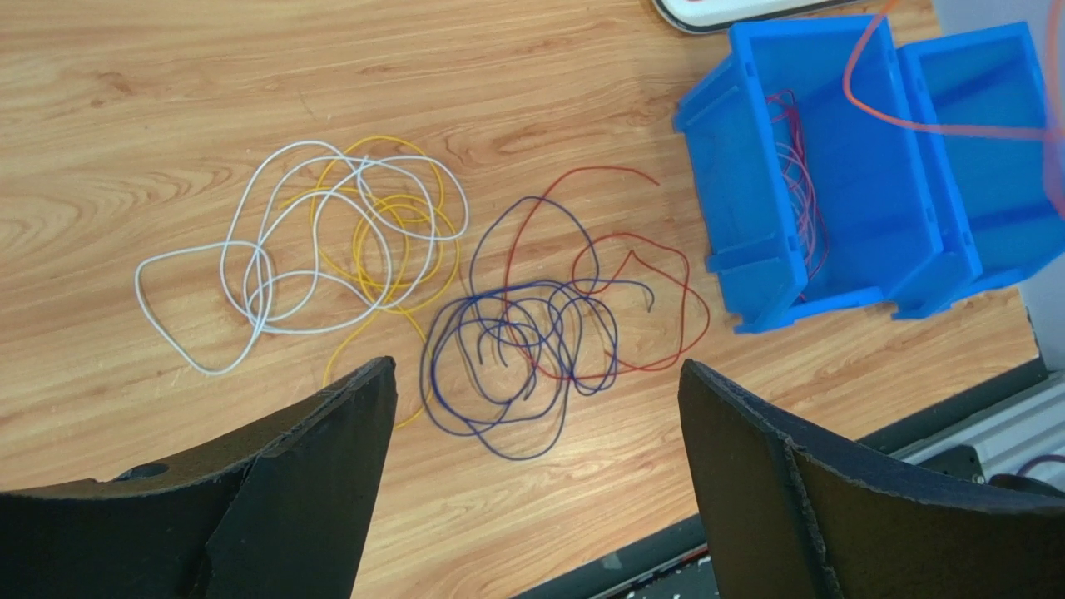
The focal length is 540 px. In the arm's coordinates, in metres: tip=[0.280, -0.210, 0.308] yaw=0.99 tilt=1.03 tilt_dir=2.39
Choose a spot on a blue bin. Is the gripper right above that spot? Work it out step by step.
Blue bin: pixel (789, 55)
Spot straight below the gripper: (440, 374)
Gap right in the image ~ 0.270 m
Gap up in the image ~ 0.267 m
Image right, in the arm's axes = (cos(yaw), sin(yaw)) = (cos(0.99), sin(0.99)) = (0.549, 0.836)
Image up, in the arm's axes = (-sin(yaw), cos(yaw)) = (-0.836, 0.549)
Move = gap right * image right + gap up * image up = 0.270 * (0.549, 0.836) + 0.267 * (-0.836, 0.549) = (-0.075, 0.372) m
Target = tip + move = (0.280, -0.210) + (-0.075, 0.372) = (0.205, 0.162) m
Distance to move = sqrt((-0.075)**2 + 0.372**2) = 0.379 m
Lined up (within 0.02 m)? 0.379 >= 0.02, so no
